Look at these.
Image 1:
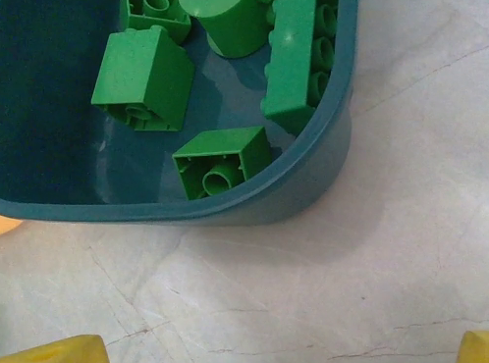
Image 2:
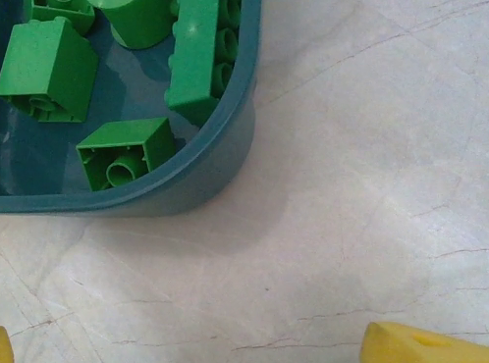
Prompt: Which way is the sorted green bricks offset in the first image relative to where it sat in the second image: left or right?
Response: right

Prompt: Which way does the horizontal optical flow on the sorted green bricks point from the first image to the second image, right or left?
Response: left

